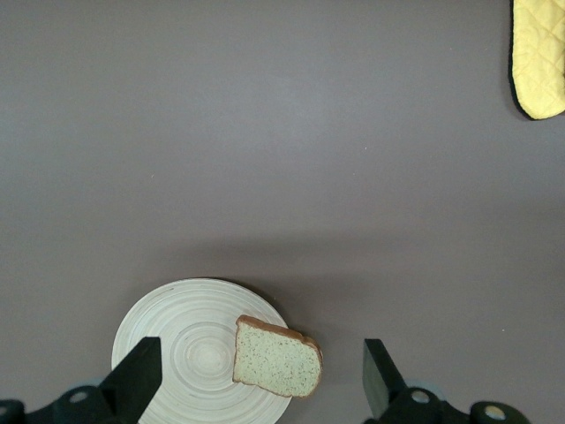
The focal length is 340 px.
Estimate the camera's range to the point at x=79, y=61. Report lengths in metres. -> 0.518
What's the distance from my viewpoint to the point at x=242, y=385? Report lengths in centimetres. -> 57.8
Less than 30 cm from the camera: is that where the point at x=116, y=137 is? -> no
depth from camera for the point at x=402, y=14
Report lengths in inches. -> 19.8
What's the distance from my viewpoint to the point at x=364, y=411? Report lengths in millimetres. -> 596
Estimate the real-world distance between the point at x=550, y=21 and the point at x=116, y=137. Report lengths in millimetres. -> 676
